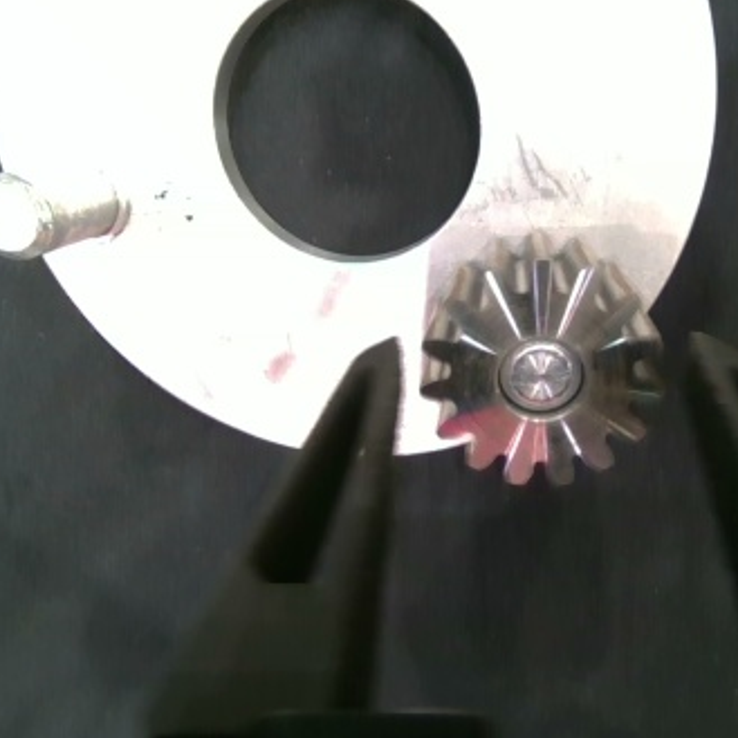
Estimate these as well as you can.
Query: the gear near (543,339) broader than 7.5 centimeters
(Y/N)
Result: N.
Query: How far would I have to move to get from the disc near (229,310) to the gear near (543,339) in a straight line (centimeters)? Number only.
Result: 7.3
